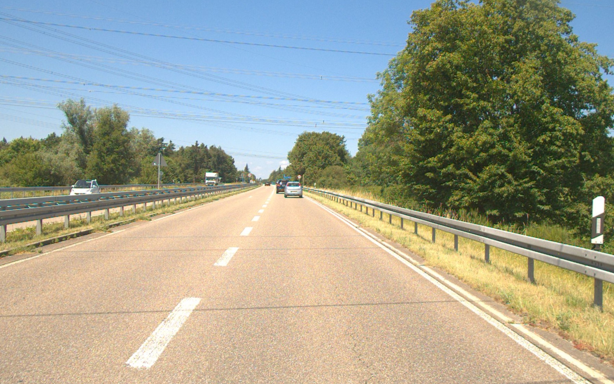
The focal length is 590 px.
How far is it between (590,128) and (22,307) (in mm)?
24921

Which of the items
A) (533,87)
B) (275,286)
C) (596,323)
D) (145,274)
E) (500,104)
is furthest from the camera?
(500,104)

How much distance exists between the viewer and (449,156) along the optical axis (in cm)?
2564

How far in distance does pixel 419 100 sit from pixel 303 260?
677 inches

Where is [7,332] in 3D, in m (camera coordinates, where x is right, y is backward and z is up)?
(-3.02, -5.93, -1.35)

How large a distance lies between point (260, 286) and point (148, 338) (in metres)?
3.07

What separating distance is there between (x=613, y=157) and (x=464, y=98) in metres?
7.62

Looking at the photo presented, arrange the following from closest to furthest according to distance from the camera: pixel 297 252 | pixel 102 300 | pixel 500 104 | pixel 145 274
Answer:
pixel 102 300
pixel 145 274
pixel 297 252
pixel 500 104

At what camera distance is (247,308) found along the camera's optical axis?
7.07 m

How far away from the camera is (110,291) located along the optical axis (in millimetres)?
8007

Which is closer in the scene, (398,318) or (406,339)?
(406,339)

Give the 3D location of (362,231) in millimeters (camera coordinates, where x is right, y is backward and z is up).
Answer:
(1692, -17947, -1165)

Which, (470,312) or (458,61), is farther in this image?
(458,61)

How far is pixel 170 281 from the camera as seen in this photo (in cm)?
901

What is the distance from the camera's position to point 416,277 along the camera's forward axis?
31.1ft

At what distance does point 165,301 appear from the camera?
7.45 meters

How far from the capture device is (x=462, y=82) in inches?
980

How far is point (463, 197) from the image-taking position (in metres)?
24.4

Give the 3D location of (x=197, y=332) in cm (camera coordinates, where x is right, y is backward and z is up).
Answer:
(-111, -598, -136)

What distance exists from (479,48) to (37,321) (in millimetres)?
22629

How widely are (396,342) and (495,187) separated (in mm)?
19131

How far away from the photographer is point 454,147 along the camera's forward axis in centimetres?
2501

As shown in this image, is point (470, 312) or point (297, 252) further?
point (297, 252)
